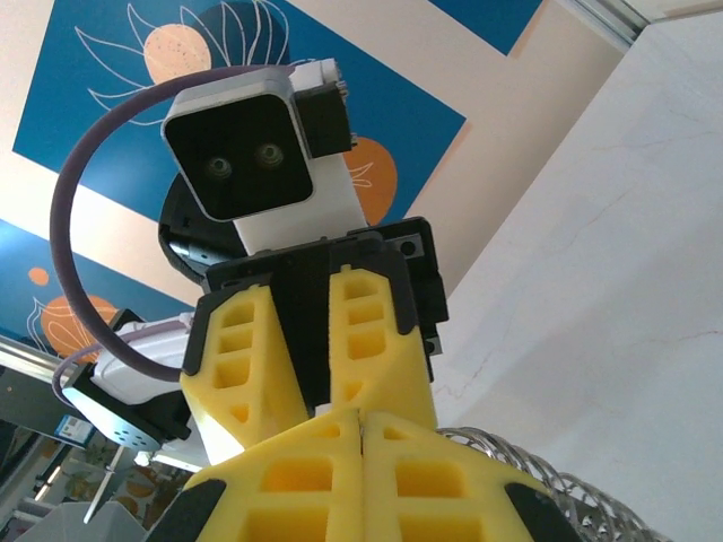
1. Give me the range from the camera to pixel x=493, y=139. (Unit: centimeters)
around 73.8 cm
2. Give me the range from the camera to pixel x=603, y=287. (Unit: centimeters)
around 46.6 cm
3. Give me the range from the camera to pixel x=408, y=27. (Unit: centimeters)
around 66.7 cm
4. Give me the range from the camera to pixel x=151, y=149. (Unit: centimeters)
around 71.9 cm
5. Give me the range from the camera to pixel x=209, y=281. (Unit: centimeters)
around 17.3 cm
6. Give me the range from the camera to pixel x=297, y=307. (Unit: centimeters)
around 17.4 cm
